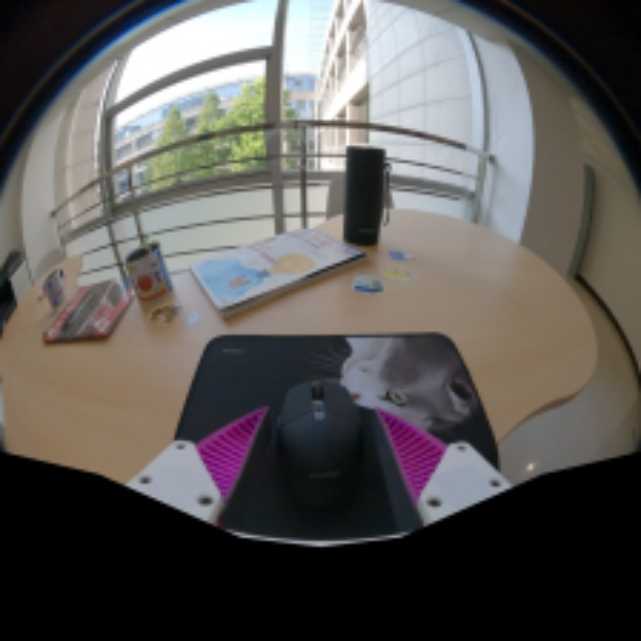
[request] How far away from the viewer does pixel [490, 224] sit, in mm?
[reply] 1463
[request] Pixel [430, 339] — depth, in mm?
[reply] 282
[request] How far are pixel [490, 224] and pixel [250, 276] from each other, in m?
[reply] 1.879
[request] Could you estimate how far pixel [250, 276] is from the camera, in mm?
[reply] 383
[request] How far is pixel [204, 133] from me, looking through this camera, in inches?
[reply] 45.8
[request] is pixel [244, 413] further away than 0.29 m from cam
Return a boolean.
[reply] false
